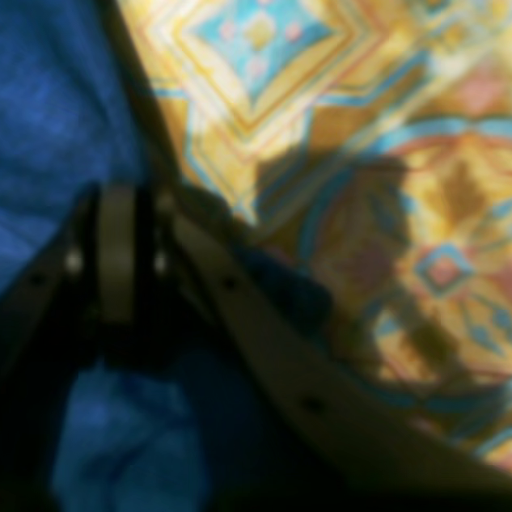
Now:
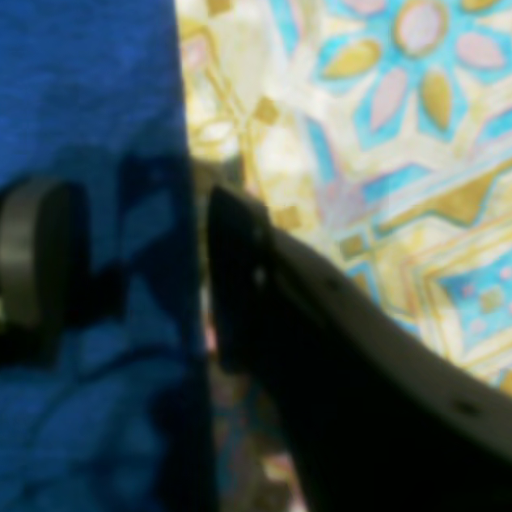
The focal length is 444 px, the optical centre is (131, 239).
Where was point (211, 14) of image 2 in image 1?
out of view
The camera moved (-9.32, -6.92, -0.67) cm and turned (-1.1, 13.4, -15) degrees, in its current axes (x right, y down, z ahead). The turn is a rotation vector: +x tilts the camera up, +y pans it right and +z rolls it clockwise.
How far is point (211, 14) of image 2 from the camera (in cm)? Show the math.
Same point in image 1: out of view, so can't triangulate
Depth ≈ 12.0 cm
